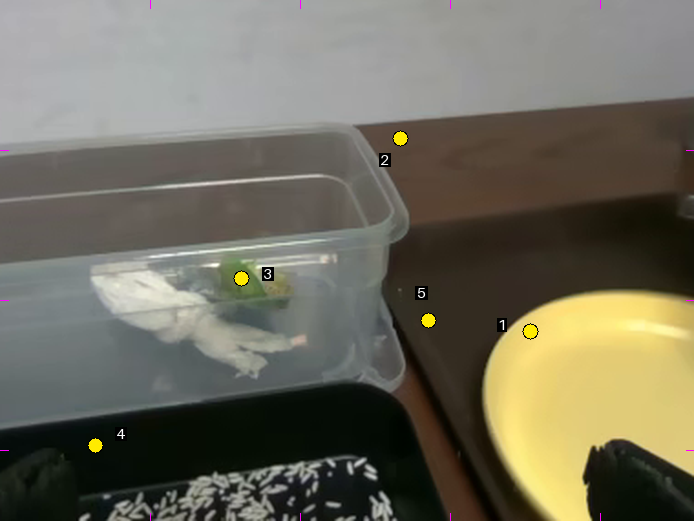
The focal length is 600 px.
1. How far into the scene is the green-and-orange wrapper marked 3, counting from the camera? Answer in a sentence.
Along the camera's viewing axis, the green-and-orange wrapper marked 3 is 260 mm out.
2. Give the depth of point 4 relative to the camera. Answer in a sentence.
The camera sees point 4 at a depth of 251 mm.
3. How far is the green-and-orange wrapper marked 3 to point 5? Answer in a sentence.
Measured in 3D, the distance from the green-and-orange wrapper marked 3 to point 5 is 146 mm.
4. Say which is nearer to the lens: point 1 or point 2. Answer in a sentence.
When point 1 and point 2 are compared by distance to the camera, the closer is point 1.
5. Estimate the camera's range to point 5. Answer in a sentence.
The distance between the lens and point 5 is 365 mm.
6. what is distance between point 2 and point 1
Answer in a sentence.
The Euclidean distance from point 2 to point 1 measures 301 mm.
